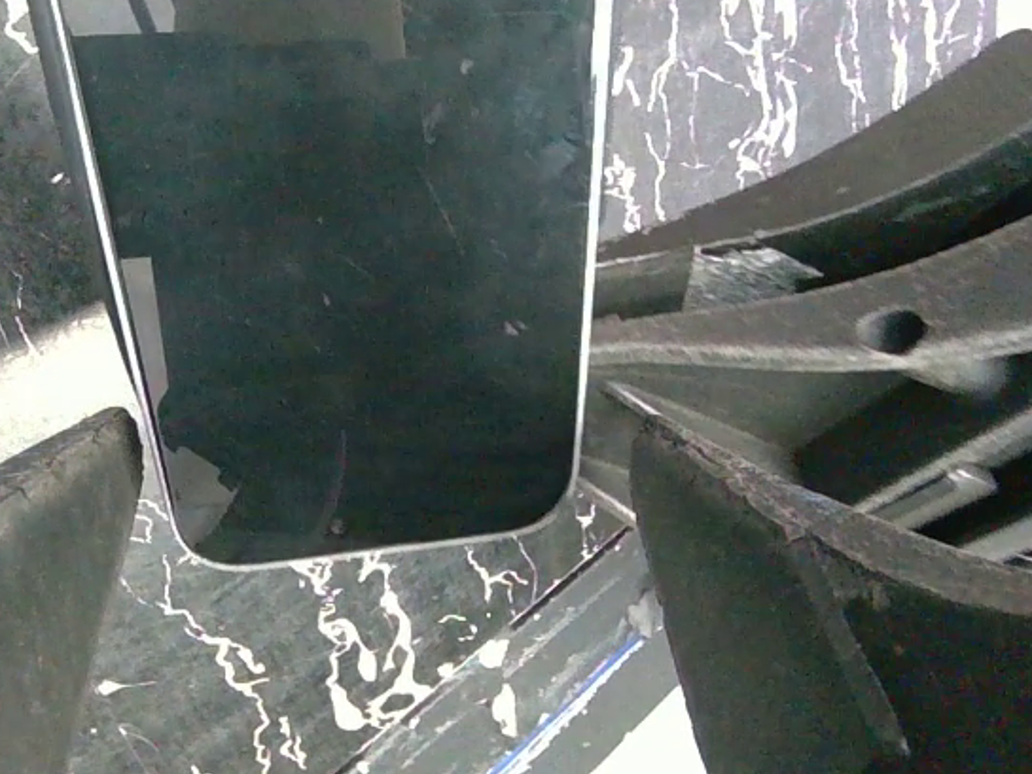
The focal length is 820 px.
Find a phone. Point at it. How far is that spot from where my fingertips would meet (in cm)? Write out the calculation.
Where the fingertips would meet: at (383, 429), depth ≈ 14.9 cm
Phone: at (324, 29), depth ≈ 9.7 cm
Forward = object depth - fingertip depth = 9.7 - 14.9 = -5.2 cm
Right of the fingertips ≈ -0.6 cm
Down from the fingertips ≈ -5.4 cm
Distance = sqrt(forward^2 + right^2 + down^2) = sqrt((-5.2)^2 + (-0.6)^2 + (-5.4)^2) = 7.5 cm
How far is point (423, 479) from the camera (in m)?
0.133
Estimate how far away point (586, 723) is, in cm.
40.3
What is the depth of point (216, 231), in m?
0.106
